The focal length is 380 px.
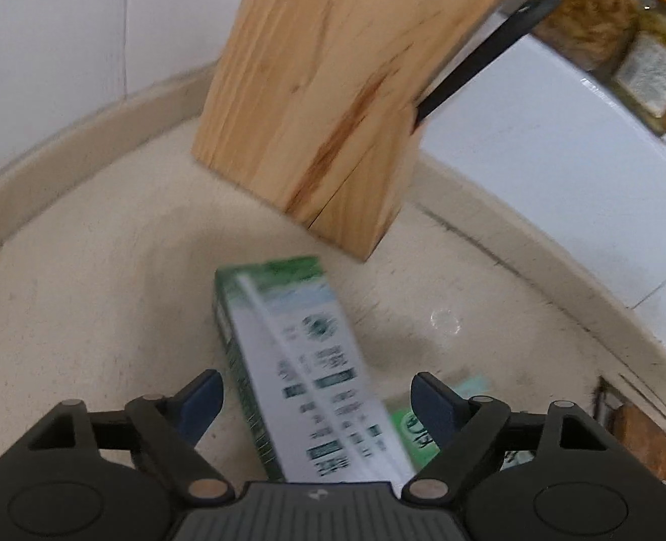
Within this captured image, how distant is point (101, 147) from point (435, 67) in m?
0.230

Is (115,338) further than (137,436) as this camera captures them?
Yes

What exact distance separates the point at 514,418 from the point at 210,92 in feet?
0.782

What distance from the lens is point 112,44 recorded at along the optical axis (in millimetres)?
192

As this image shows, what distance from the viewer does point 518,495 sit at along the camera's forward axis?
5.1cm

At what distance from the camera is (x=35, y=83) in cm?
15.6

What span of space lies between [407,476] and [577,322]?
0.250 meters

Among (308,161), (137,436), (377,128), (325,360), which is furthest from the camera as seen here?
(308,161)

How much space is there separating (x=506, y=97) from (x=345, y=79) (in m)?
0.136

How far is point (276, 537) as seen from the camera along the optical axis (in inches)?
1.75

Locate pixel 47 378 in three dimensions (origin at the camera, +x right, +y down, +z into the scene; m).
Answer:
(-0.146, 0.054, 0.147)

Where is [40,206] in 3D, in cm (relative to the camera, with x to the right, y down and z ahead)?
(-20.1, -4.7, 20.0)

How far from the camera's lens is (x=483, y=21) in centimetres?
14.0

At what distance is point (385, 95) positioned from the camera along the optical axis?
0.172m

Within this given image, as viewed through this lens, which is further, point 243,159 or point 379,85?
point 243,159

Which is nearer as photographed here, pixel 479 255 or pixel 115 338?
pixel 115 338

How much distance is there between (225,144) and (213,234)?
0.211 feet

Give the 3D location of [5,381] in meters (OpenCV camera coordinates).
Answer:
(-0.172, 0.056, 0.135)

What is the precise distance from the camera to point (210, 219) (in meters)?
0.240

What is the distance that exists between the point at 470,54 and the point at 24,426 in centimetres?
29.5

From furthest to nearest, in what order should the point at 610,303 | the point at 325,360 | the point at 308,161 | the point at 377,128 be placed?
the point at 610,303 > the point at 308,161 > the point at 377,128 > the point at 325,360

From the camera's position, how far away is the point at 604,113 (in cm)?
19.8

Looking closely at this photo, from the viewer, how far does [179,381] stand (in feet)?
0.563
